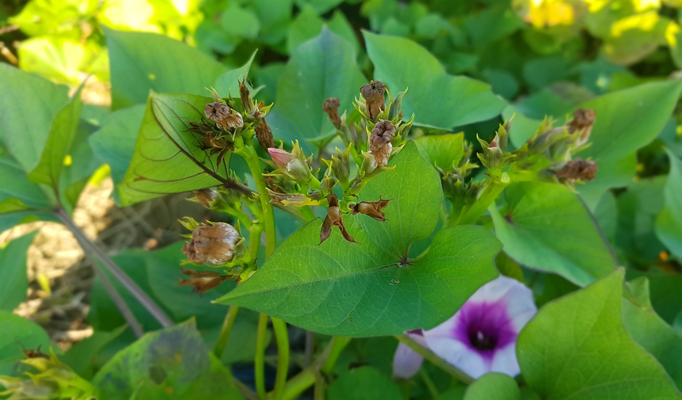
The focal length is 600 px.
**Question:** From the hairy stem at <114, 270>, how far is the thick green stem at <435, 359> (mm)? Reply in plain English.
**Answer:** That's roughly 126 mm.

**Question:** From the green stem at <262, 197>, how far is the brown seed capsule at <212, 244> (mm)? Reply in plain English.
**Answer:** That's roughly 19 mm.

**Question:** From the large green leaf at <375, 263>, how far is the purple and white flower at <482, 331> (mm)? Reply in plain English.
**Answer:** That's roughly 85 mm.

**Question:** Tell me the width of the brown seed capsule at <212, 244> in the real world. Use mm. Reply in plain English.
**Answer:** Just about 13 mm.

